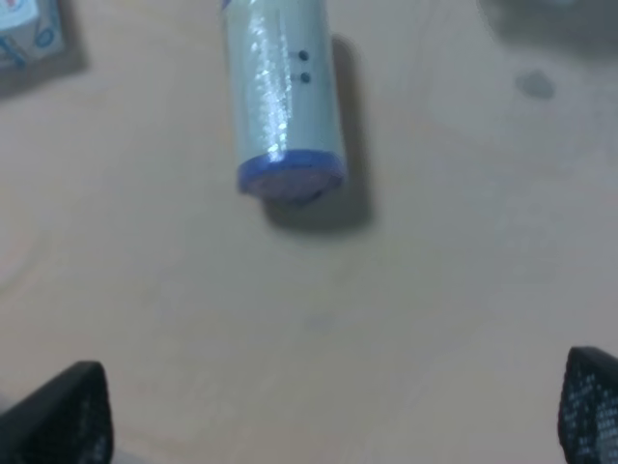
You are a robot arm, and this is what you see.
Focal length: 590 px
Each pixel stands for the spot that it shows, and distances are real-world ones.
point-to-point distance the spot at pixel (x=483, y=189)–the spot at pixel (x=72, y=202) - 0.259 m
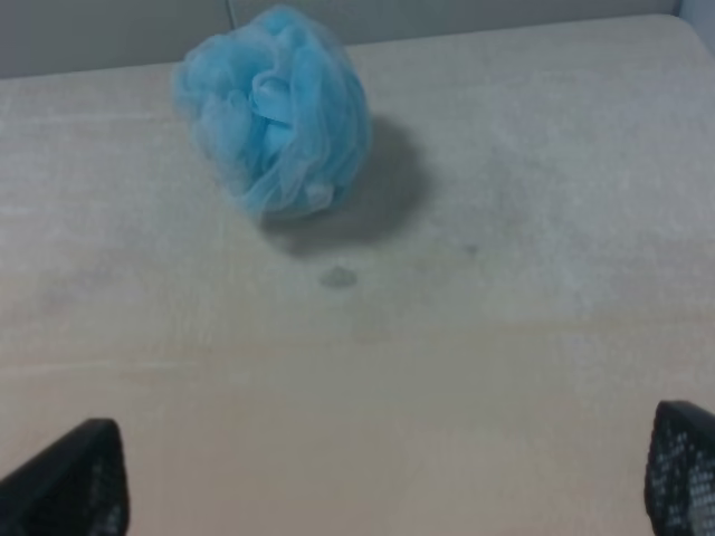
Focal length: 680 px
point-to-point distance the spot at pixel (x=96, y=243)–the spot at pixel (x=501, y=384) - 0.305 m
